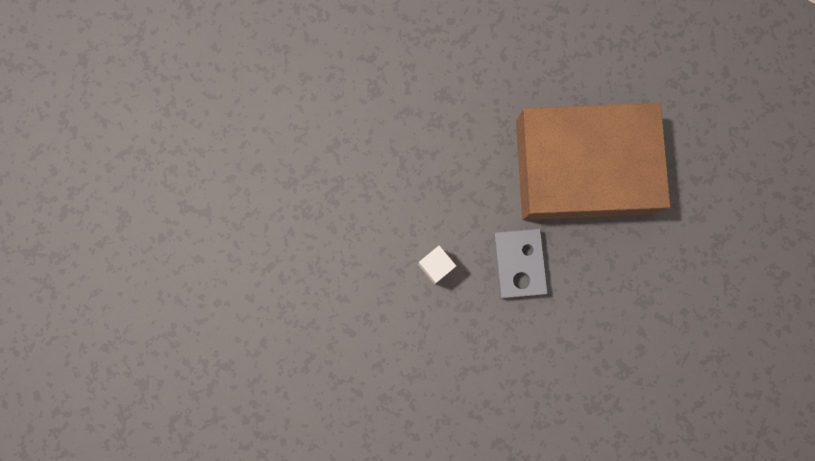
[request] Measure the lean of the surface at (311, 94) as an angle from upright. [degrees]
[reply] 90 degrees
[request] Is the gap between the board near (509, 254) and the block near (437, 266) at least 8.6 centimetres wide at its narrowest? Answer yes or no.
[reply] no
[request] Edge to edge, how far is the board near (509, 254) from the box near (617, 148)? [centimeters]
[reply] 1.2 centimetres
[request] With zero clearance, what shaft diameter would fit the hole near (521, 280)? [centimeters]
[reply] 1.9 centimetres
